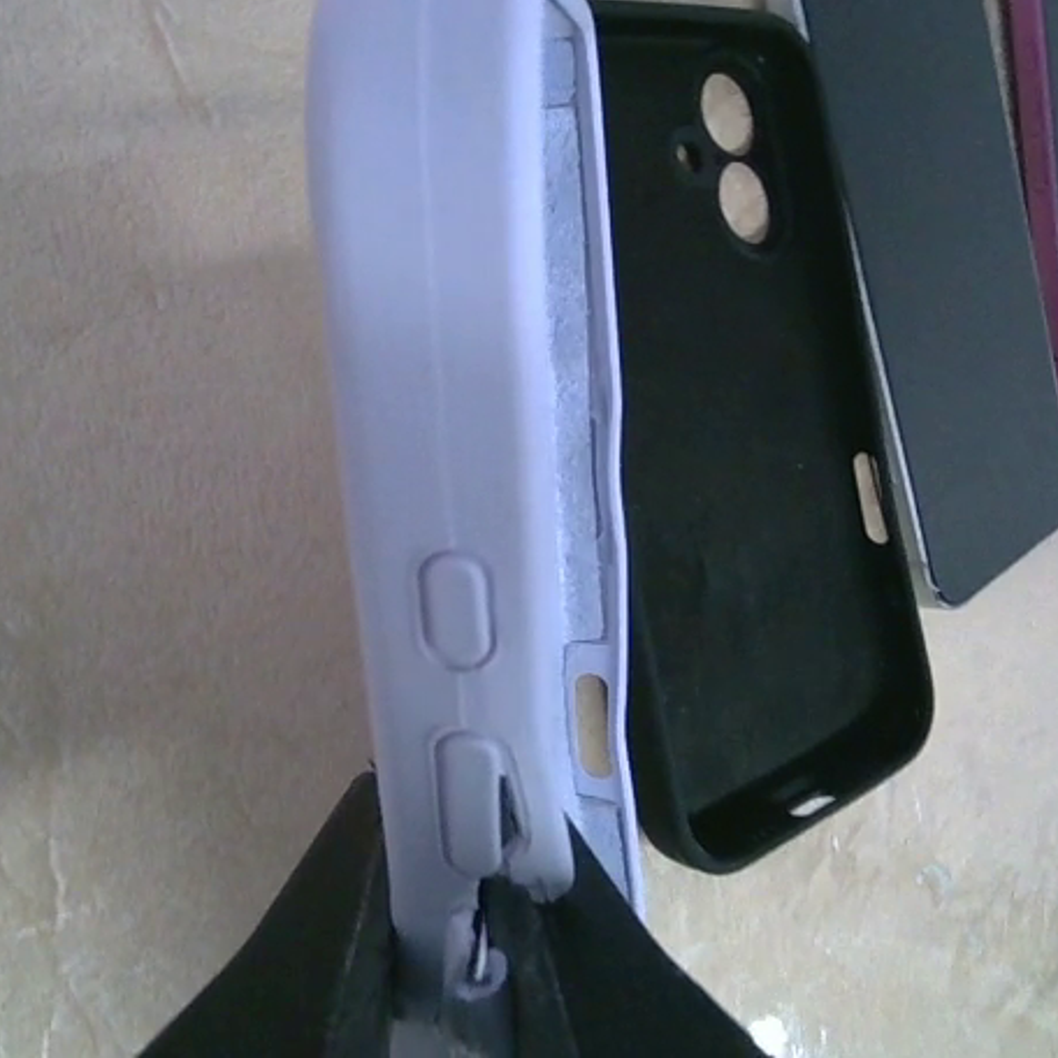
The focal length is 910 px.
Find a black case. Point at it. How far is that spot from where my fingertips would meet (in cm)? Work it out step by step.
Where the fingertips would meet: at (449, 824), depth ≈ 9.5 cm
Black case: at (783, 697), depth ≈ 17.5 cm
Ahead = object depth − fingertip depth = 17.5 − 9.5 = 8.0 cm
Right of the fingertips ≈ 6.6 cm
Down from the fingertips ≈ 0.4 cm
Total distance = √(ahead² + right² + down²) = √(8.0² + 6.6² + 0.4²) = 10.4 cm
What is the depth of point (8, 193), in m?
0.112
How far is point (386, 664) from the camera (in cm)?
6.8
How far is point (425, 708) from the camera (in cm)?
6.8
